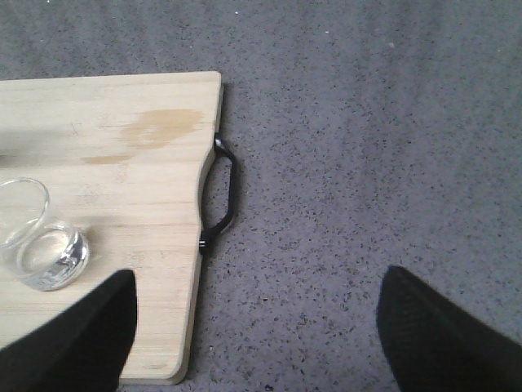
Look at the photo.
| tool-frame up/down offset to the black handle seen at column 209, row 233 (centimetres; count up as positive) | -5.9 |
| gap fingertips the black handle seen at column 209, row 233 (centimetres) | 17.1 |
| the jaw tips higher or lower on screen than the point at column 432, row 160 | lower |
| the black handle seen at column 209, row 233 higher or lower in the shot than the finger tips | higher |
